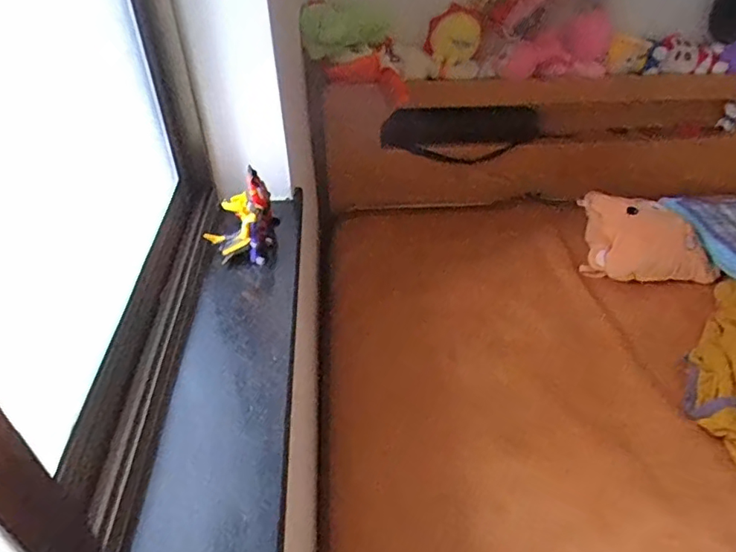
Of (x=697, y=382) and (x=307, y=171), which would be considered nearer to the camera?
(x=697, y=382)

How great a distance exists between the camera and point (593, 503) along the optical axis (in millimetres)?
1018

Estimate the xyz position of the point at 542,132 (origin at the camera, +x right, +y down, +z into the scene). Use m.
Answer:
(0.589, -0.487, 1.819)

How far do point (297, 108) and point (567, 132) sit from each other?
90.4 cm

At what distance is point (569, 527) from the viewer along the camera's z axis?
3.214ft

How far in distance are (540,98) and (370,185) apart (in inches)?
24.15

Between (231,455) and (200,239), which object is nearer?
(231,455)

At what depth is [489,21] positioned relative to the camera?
63.00 inches

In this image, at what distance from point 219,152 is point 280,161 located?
110mm

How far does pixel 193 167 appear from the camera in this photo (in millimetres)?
998

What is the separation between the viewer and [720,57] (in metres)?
1.659

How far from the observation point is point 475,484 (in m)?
1.023

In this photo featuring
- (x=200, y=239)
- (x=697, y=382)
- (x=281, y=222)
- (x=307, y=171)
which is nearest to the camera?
(x=200, y=239)

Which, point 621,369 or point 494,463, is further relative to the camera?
point 621,369

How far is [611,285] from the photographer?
1.438 m

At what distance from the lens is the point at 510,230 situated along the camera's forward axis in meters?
1.553

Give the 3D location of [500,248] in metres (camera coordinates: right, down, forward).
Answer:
(0.379, -0.078, 1.543)

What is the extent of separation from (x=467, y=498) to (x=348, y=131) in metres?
1.178

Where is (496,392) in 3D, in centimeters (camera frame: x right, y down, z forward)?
(28.2, 25.6, 118.8)

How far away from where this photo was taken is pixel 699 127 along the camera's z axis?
1.779m

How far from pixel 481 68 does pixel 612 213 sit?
26.47 inches

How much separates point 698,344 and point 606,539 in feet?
1.799

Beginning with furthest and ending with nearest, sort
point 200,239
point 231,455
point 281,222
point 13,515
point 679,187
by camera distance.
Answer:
point 679,187
point 281,222
point 200,239
point 231,455
point 13,515
